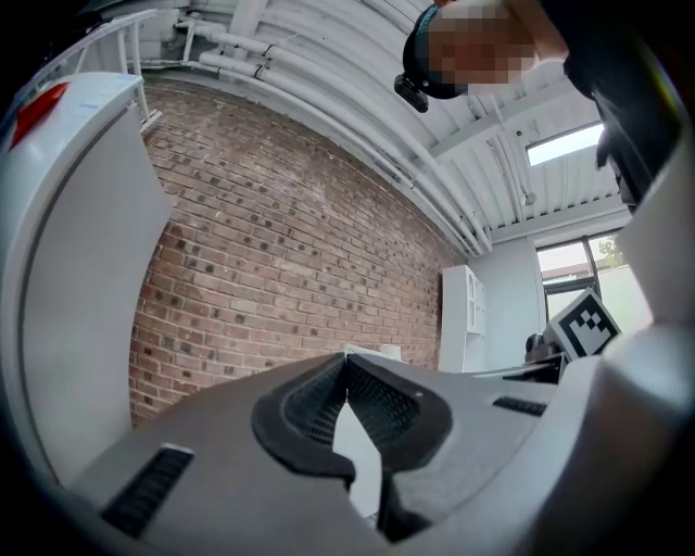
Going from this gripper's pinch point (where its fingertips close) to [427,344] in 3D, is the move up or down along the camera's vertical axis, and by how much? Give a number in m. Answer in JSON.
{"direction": "down", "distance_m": 0.616}

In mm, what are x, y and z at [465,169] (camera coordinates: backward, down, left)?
(-1445, -1214, -1340)

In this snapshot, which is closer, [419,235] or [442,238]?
[419,235]

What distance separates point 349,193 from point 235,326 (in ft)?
3.563

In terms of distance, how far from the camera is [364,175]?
1266 mm

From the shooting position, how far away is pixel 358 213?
1.143m

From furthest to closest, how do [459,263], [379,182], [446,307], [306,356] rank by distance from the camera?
[459,263] → [446,307] → [379,182] → [306,356]

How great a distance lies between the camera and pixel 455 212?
5.364ft

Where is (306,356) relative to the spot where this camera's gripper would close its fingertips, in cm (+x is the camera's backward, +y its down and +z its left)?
(-66.4, 36.3, 22.1)

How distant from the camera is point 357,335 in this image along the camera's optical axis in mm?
979

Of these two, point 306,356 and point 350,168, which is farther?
point 350,168

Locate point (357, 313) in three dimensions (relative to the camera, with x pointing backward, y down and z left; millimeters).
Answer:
(-1002, 236, -59)

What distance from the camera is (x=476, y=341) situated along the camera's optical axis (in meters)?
1.686

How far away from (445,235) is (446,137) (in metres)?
1.299

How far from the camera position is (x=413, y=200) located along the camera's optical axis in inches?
65.39

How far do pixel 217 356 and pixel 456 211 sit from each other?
2.772m

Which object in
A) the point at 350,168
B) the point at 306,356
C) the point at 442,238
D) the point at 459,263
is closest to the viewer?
the point at 306,356

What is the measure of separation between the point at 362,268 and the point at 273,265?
560 millimetres

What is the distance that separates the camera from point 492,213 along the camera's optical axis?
1960 millimetres

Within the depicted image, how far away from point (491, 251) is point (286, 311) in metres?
3.082

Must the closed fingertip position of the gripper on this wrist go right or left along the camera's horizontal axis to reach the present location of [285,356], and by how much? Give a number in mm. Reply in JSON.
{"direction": "left", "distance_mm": 313}

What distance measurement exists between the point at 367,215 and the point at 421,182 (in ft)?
2.361

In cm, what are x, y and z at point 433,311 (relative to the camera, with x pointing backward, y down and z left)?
(-157.2, 37.1, -89.0)

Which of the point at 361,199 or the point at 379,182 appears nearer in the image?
the point at 361,199

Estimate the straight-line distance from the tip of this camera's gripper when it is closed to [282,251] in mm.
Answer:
779

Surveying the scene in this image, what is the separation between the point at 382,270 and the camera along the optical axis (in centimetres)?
119.4

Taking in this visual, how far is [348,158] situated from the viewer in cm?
118.9
